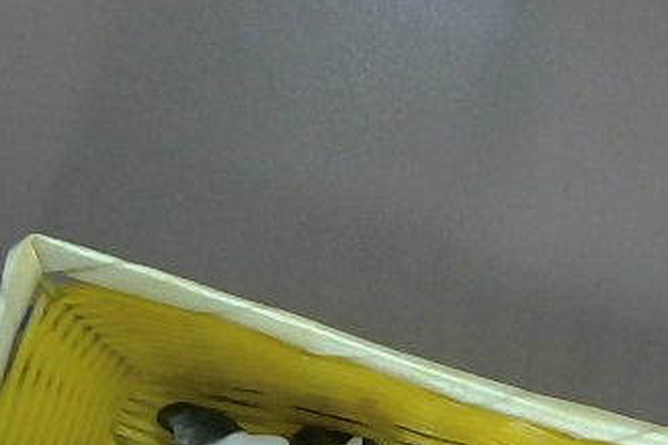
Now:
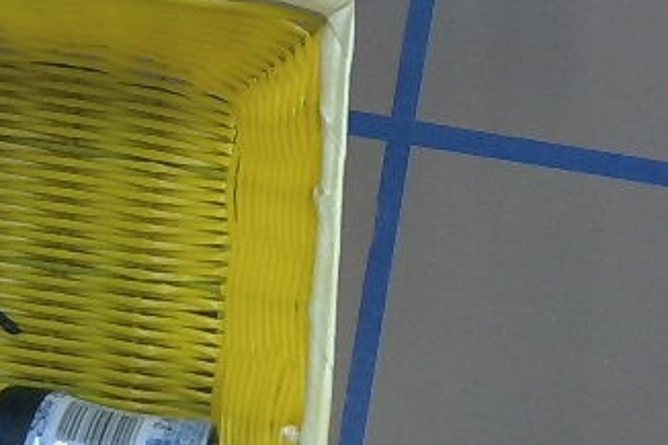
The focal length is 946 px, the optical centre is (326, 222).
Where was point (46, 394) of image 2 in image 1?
out of view
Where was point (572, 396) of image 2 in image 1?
out of view
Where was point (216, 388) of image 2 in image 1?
out of view
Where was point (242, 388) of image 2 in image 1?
out of view
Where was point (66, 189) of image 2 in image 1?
out of view
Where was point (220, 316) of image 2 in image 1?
out of view
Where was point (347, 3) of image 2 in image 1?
out of view
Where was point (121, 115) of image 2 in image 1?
out of view
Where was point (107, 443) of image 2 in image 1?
out of view
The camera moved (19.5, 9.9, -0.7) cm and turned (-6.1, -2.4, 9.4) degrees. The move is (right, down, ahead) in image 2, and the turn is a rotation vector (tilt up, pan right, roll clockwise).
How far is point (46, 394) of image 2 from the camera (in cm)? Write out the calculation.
In image 1: out of view, so can't triangulate
Estimated depth ≈ 33.5 cm
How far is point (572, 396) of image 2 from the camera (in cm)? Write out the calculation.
In image 1: out of view, so can't triangulate
Estimated depth ≈ 38.4 cm
